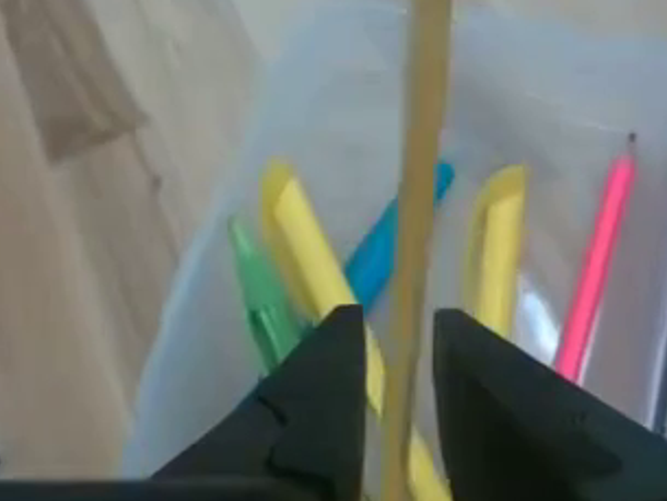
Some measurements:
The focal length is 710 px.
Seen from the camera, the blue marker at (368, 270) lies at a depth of 22.2 cm.
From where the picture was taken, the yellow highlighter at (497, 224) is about 22.2 cm away.
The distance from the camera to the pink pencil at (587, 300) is 21.6 cm.
